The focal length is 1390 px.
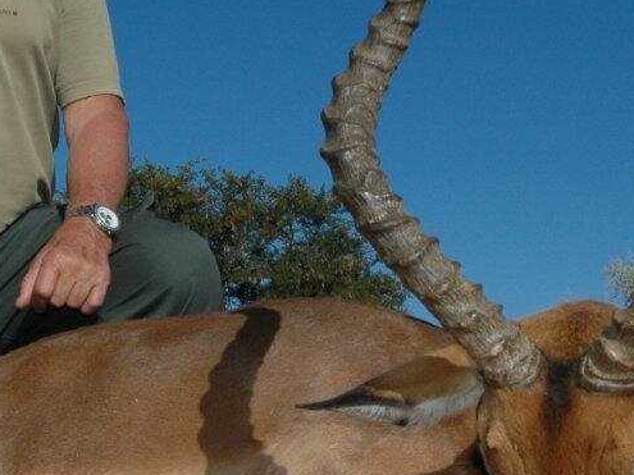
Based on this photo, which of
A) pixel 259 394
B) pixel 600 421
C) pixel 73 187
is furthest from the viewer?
pixel 73 187

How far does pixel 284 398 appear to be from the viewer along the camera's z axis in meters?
4.83

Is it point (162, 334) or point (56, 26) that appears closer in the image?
point (162, 334)

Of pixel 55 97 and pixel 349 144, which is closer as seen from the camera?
pixel 349 144

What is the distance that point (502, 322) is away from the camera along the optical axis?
13.1 feet

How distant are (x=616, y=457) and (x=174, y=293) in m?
2.93

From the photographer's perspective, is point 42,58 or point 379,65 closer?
point 379,65

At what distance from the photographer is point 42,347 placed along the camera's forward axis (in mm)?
5358

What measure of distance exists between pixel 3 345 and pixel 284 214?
10572mm

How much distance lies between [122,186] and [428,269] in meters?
2.47

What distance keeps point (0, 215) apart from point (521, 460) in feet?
10.4

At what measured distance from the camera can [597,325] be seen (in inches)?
171

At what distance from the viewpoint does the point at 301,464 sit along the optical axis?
465 centimetres

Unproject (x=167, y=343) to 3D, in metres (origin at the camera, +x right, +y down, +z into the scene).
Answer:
(-0.56, 0.40, 5.20)

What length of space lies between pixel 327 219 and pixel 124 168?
34.9ft

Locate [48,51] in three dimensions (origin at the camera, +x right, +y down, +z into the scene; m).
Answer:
(-1.25, -0.87, 6.41)

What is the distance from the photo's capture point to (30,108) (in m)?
6.35

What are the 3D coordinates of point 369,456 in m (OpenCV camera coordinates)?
(0.17, 0.71, 4.61)

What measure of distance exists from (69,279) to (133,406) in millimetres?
787

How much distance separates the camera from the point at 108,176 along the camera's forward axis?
6.24m

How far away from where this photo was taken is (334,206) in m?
17.3

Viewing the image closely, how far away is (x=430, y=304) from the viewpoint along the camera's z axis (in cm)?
411

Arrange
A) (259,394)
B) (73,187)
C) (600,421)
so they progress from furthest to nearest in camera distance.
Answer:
1. (73,187)
2. (259,394)
3. (600,421)
